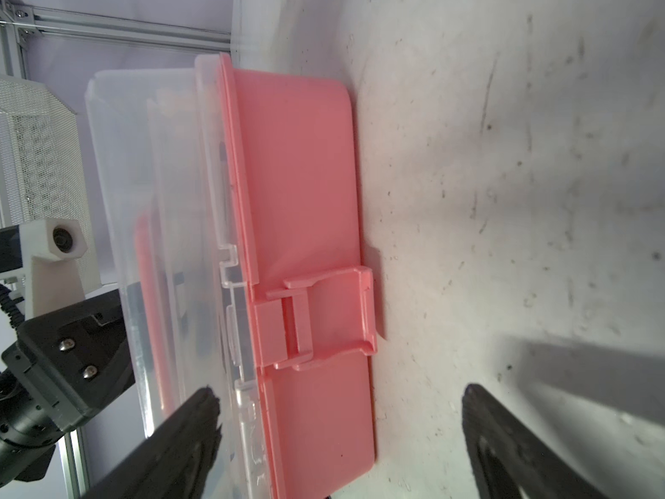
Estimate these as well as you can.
Relative to the end effector, the pink toolbox near column 300, row 166 falls on the left.
The approach depth from the fingertips to the latch near column 325, row 315 is about 6.0cm.
Compared with the fingertips, the latch near column 325, row 315 sits off to the side by 0.7cm left.
Viewed through the wrist-mounted camera, the pink toolbox near column 300, row 166 is displaced vertically from the gripper's boresight by 5.3cm up.
